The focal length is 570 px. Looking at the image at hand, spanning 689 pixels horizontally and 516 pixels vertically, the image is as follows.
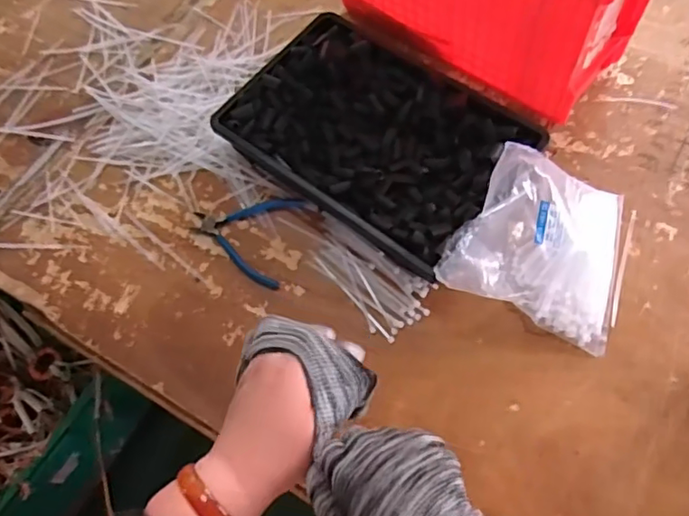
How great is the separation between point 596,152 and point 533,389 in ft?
1.111

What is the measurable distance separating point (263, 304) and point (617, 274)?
1.403 ft

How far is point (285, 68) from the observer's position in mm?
769

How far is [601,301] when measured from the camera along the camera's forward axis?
0.651 m

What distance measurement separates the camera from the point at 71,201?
0.782 meters

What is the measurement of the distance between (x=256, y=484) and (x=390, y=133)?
1.664ft

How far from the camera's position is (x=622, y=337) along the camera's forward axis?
64.4 centimetres

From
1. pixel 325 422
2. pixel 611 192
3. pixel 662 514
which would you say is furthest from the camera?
pixel 611 192

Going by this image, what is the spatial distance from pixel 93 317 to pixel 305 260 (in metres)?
0.267

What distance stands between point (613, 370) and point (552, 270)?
130 millimetres

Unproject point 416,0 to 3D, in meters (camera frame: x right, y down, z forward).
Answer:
(0.096, -0.345, 0.756)

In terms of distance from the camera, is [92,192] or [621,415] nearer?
[621,415]

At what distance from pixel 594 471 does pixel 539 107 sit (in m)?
0.455

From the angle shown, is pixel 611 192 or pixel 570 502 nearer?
pixel 570 502

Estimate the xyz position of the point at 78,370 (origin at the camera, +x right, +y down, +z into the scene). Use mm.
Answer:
(-520, 221, 1138)

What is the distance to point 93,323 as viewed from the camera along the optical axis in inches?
27.84

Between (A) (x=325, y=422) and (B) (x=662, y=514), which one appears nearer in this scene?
(A) (x=325, y=422)

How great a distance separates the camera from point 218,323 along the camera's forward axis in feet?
2.306

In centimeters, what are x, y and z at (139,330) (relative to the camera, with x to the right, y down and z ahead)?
(-24.9, 8.8, 70.4)

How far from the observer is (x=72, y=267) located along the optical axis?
29.26 inches

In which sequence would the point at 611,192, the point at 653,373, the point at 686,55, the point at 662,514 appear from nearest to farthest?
the point at 662,514 → the point at 653,373 → the point at 611,192 → the point at 686,55

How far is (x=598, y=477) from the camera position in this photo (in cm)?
58.2

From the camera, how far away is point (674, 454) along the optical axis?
1.924 ft
